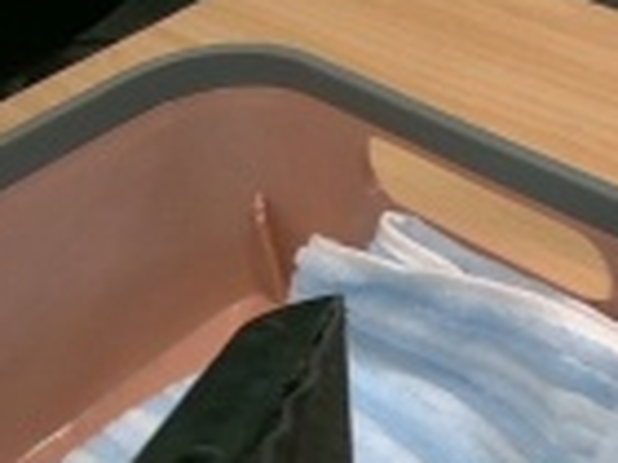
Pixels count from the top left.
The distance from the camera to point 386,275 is 24.7 cm.
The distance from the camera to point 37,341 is 28.4 cm.
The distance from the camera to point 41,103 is 45.2 cm.
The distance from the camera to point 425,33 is 44.9 cm.
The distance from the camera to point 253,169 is 29.6 cm.
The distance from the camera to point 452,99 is 40.3 cm.
